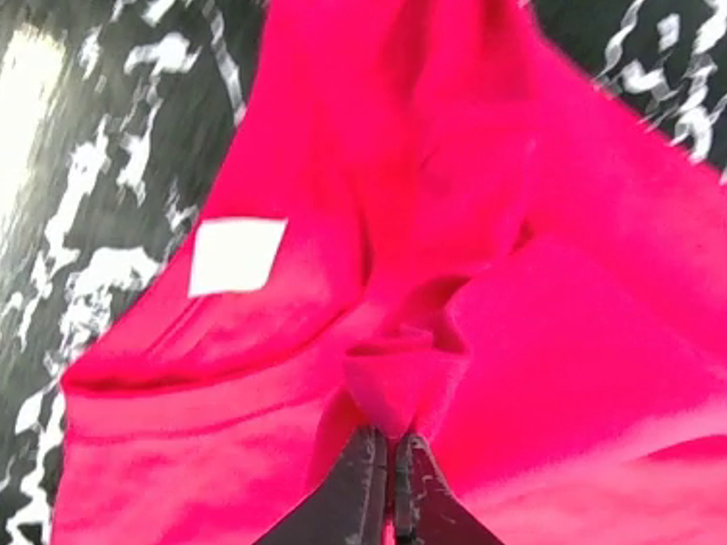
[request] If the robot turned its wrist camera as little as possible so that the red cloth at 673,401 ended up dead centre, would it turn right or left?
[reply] right
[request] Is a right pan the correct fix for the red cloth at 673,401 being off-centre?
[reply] yes
